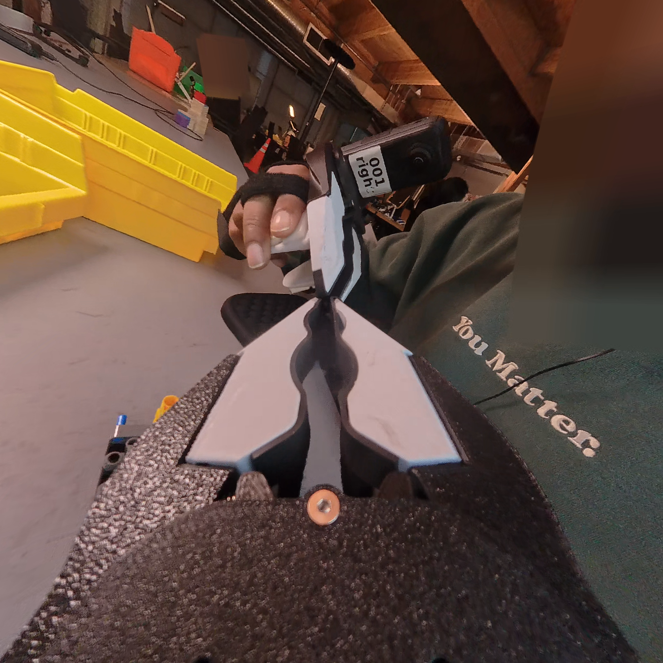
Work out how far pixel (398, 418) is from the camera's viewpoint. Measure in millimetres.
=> 74
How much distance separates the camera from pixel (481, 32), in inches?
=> 128.7
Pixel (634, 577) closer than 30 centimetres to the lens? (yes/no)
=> yes
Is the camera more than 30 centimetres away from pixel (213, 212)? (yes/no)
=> yes
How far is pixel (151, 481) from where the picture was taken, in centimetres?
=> 6.0
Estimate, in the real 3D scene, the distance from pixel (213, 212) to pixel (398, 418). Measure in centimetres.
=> 38.9
